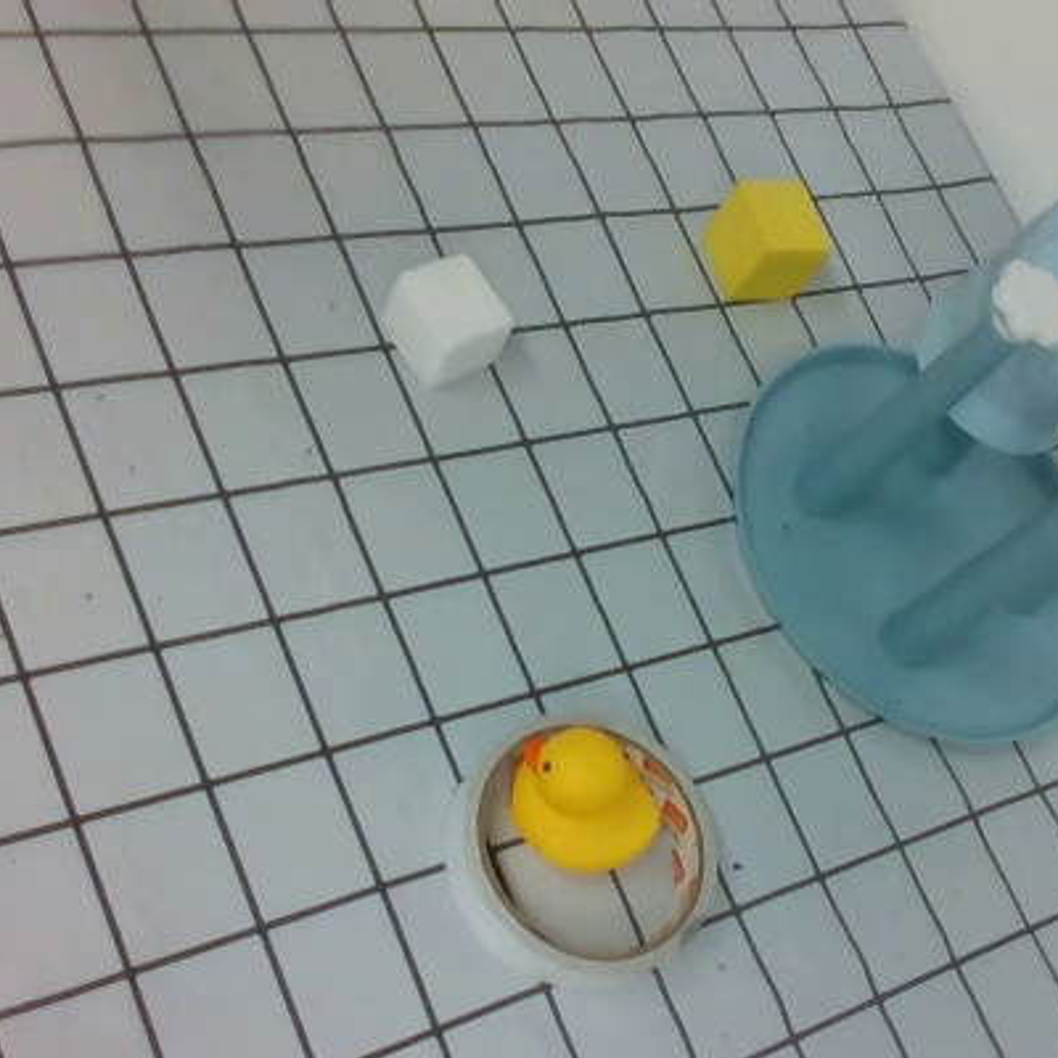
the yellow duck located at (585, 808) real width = 43 mm.
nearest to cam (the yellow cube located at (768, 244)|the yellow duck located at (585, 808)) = The yellow duck.
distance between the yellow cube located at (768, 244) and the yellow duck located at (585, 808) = 270 mm.
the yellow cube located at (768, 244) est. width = 54 mm.
